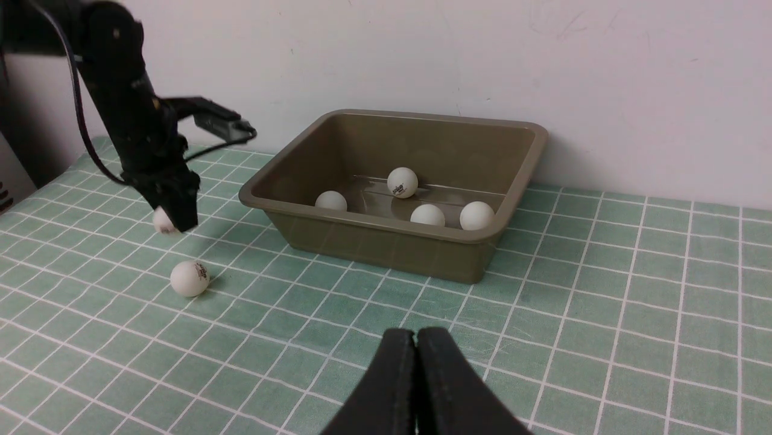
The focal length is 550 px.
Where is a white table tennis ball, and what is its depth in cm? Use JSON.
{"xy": [403, 179], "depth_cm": 70.4}
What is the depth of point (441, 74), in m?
0.684
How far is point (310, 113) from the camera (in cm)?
81.4
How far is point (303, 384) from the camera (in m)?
0.506
